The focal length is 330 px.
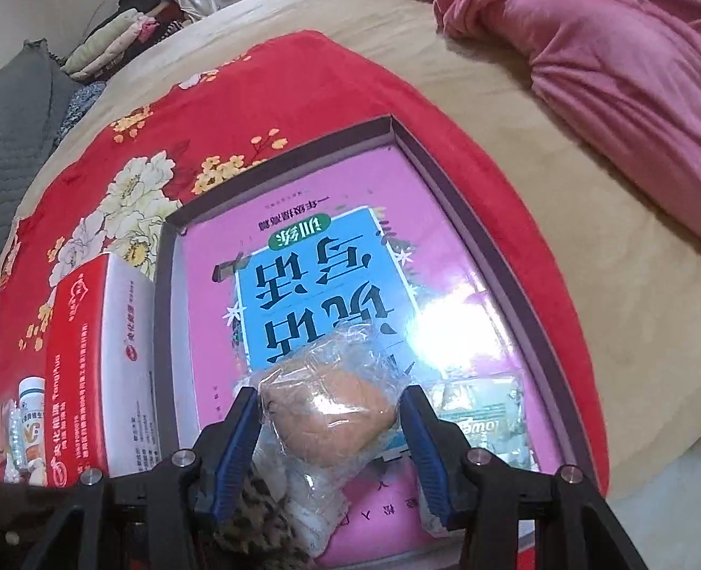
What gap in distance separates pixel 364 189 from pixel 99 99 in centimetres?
148.0

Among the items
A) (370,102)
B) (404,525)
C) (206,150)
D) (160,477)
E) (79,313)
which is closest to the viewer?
(160,477)

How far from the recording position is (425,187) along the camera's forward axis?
0.785 ft

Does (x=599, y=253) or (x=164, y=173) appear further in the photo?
(x=164, y=173)

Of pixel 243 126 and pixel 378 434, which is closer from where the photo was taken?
pixel 378 434

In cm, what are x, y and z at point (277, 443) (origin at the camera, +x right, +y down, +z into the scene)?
(-2.7, 5.9, 10.9)

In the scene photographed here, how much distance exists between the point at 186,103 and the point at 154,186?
20.4 centimetres

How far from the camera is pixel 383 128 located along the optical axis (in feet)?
0.845

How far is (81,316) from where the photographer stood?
6.44 inches

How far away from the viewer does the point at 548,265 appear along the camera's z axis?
0.181m

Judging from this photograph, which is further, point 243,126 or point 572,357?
point 243,126

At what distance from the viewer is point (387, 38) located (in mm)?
431

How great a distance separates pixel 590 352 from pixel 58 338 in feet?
1.160

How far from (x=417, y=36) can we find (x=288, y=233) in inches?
17.30

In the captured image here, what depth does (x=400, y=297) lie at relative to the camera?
202 millimetres

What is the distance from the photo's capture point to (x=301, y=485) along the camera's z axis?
10.8cm

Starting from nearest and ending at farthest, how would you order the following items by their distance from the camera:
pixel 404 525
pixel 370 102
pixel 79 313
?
1. pixel 404 525
2. pixel 79 313
3. pixel 370 102

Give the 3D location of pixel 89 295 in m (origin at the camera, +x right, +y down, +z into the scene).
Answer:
(-0.177, 0.003, 0.172)

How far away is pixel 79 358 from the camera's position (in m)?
0.147

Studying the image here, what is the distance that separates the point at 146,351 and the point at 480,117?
35.8cm

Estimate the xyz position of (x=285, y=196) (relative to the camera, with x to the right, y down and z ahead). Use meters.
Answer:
(-0.055, -0.076, 0.268)

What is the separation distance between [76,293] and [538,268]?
12.40 inches

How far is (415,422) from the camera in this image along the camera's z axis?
95 millimetres
